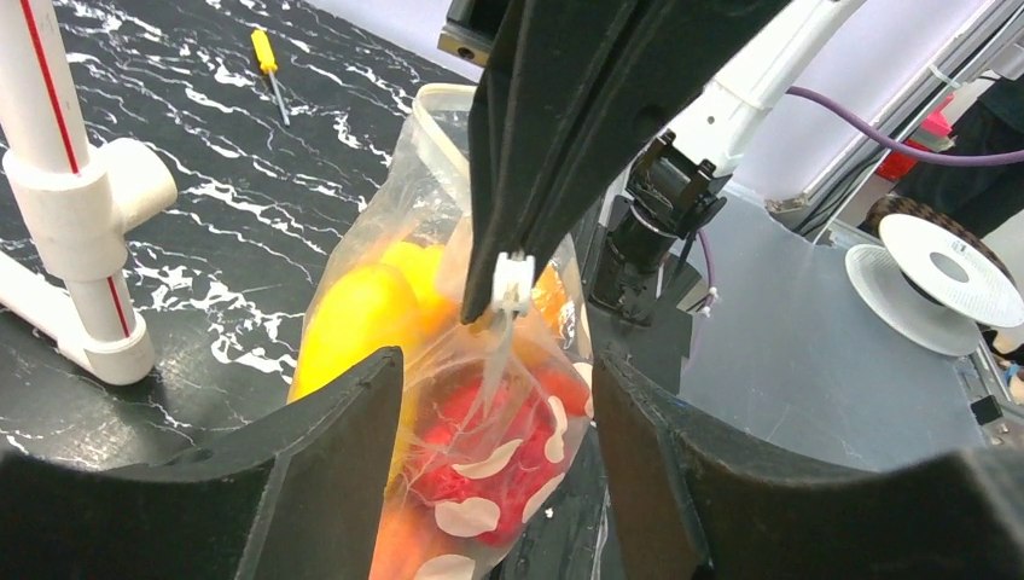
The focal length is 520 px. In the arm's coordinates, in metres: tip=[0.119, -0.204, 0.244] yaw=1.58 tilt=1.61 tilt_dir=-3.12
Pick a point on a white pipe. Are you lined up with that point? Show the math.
White pipe: at (91, 190)
Where the gripper would land if it went straight down: (369, 570)
Error right in the picture ≈ -0.160 m
Error up in the picture ≈ 0.094 m
Picture right, in the arm's axes = (cos(yaw), sin(yaw)) = (cos(1.58), sin(1.58)) = (-0.009, 1.000)
Picture up, in the arm's axes = (-sin(yaw), cos(yaw)) = (-1.000, -0.009)
Move = error right * picture right + error up * picture up = -0.160 * (-0.009, 1.000) + 0.094 * (-1.000, -0.009) = (-0.093, -0.161) m
New position = tip + move = (0.119, -0.204) + (-0.093, -0.161) = (0.026, -0.365) m
Distance to move = sqrt((-0.093)^2 + (-0.161)^2) = 0.186 m
Lined up (within 0.02 m)? 0.186 >= 0.02, so no
